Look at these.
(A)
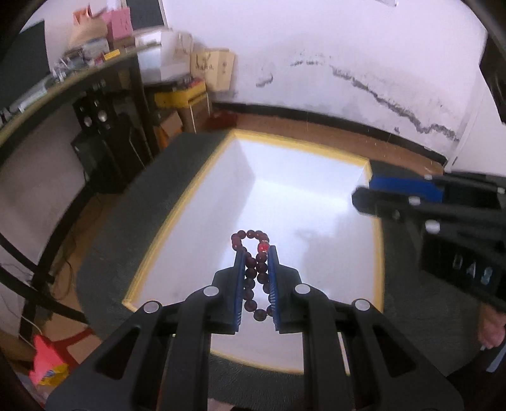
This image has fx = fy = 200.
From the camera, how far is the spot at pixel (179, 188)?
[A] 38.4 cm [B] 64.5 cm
A
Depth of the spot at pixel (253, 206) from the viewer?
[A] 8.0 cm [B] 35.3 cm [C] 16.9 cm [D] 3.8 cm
B
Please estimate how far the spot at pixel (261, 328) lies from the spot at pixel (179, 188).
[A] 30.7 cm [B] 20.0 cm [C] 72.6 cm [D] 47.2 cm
A
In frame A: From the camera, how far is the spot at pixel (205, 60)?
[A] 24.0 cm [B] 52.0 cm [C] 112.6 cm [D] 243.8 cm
C
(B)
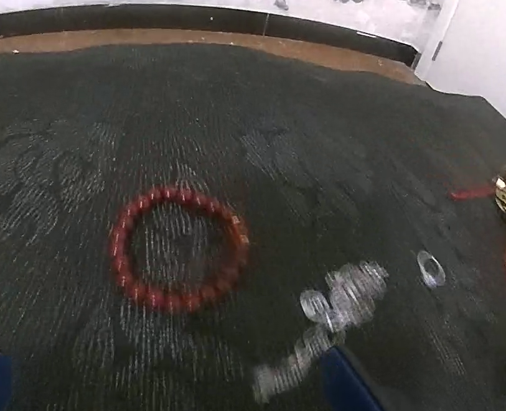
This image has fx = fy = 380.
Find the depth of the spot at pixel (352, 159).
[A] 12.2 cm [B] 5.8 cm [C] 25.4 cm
C
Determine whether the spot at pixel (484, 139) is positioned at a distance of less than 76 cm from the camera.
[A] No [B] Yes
B
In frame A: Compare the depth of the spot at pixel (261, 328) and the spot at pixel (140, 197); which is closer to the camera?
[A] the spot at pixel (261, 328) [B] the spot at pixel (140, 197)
A
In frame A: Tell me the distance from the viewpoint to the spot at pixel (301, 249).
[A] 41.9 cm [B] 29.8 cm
B
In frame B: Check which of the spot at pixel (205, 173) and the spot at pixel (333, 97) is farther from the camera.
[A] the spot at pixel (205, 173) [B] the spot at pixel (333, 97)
B
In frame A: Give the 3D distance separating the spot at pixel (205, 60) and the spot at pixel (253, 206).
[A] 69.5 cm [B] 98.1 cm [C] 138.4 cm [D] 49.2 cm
C
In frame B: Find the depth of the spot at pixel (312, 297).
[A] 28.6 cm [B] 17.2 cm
B
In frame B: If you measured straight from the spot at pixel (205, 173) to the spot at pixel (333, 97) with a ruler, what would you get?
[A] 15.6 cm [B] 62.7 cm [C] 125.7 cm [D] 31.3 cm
A
